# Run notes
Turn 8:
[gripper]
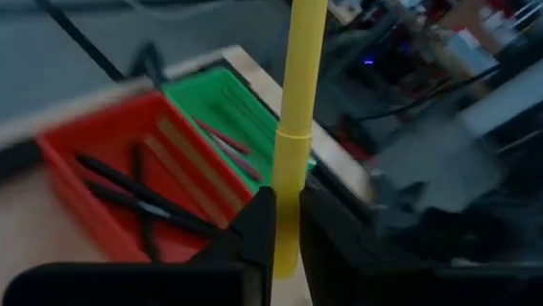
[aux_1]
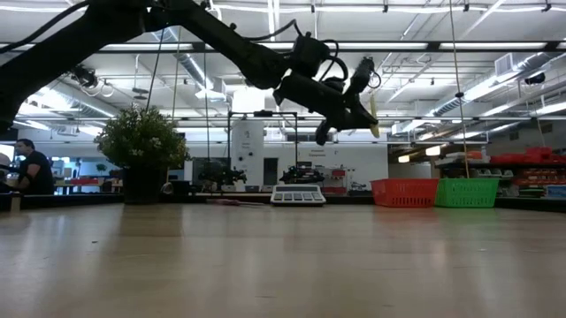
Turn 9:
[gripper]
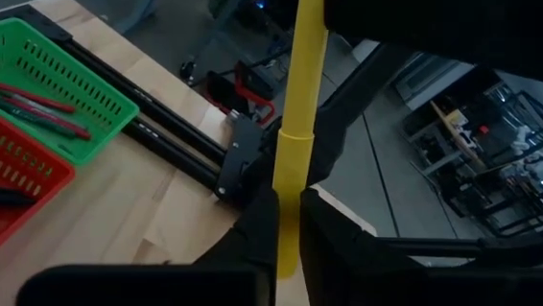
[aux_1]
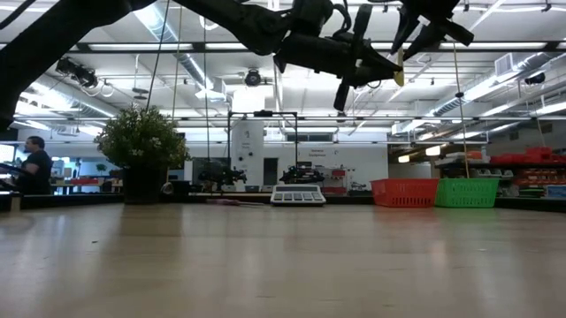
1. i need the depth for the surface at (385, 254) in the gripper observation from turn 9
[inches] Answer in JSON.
{"estimate_in": 2.5}
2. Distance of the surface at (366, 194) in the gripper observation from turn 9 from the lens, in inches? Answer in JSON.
{"estimate_in": 125.2}
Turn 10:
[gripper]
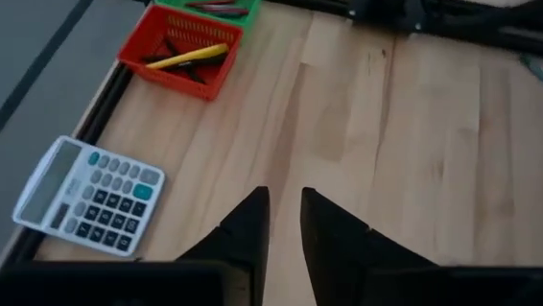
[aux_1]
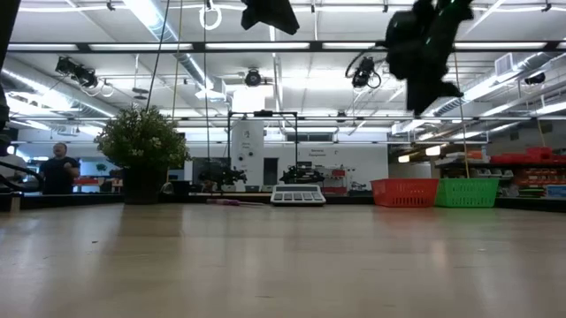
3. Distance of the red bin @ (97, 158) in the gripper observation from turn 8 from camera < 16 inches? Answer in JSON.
{"estimate": true}
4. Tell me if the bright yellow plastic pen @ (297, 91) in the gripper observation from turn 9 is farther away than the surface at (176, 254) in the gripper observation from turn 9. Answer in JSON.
{"estimate": false}
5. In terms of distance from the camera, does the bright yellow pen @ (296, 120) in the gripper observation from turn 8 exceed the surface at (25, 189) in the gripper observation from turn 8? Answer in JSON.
{"estimate": false}
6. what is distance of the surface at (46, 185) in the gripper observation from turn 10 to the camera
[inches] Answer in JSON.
{"estimate_in": 14.4}
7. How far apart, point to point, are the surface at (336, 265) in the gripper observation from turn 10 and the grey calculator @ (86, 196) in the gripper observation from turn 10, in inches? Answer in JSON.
{"estimate_in": 15.5}
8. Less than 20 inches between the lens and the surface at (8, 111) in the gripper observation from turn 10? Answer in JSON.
{"estimate": false}
